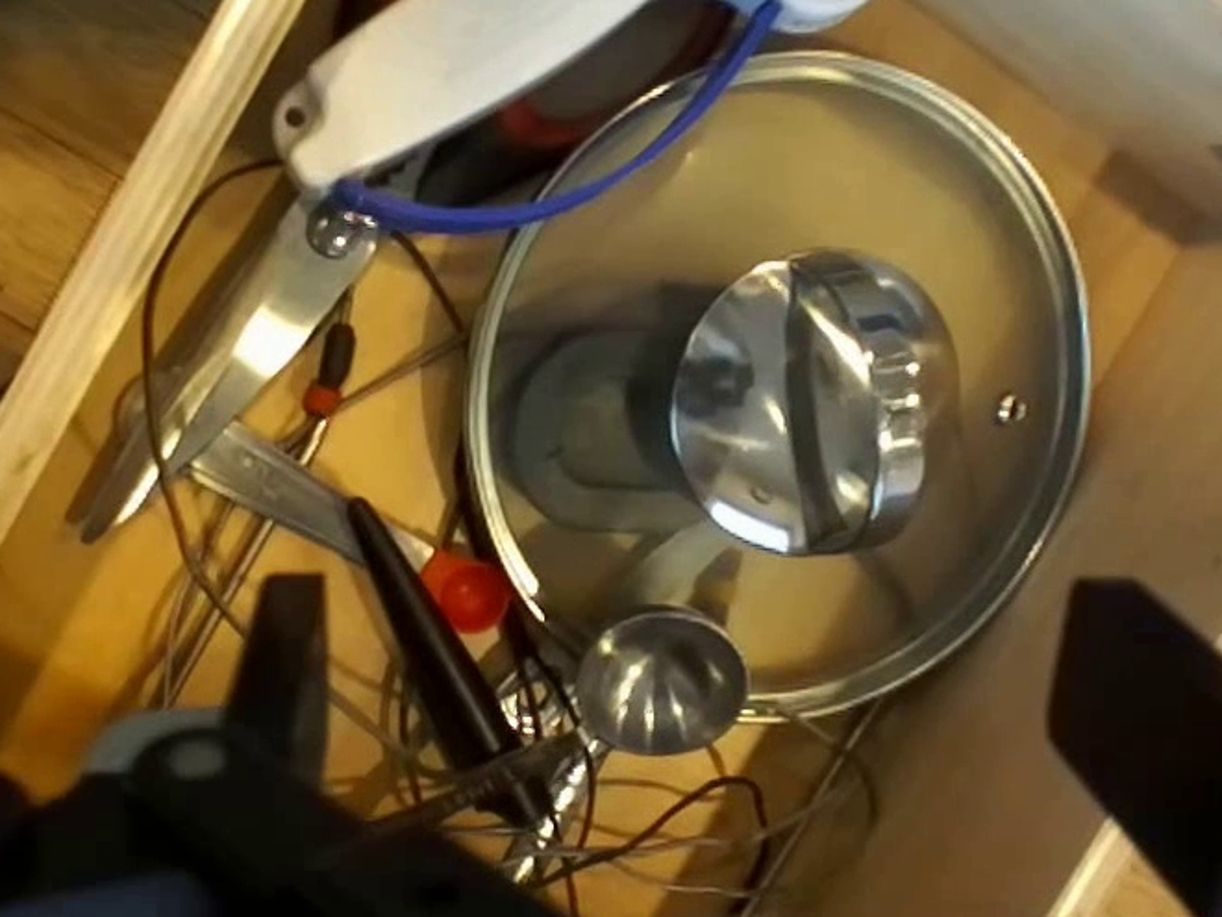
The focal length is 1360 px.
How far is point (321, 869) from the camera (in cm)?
9.3
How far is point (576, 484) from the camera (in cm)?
34.4
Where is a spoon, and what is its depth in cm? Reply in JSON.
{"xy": [665, 680], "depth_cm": 33.3}
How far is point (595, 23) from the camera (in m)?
0.304
